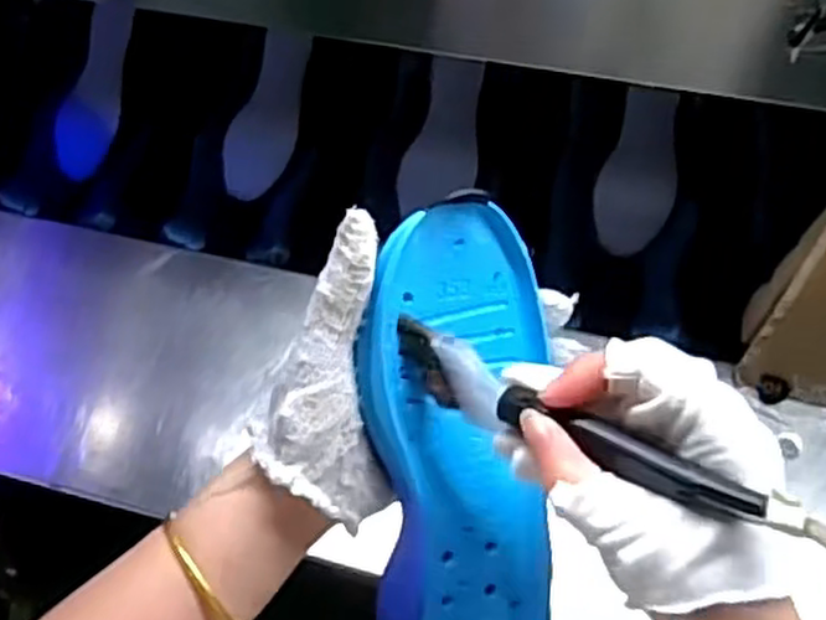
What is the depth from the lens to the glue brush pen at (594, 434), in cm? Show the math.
Edge pixels: (398, 336), (803, 535)
Real size across the view: about 17.0 cm
Apparent size = sqrt((803 - 398)^2 + (535 - 336)^2) = 451 px
Focal length: about 880 px
Depth = focal length * real size / apparent size = 880 * 17.0 / 451 = 33.2 cm
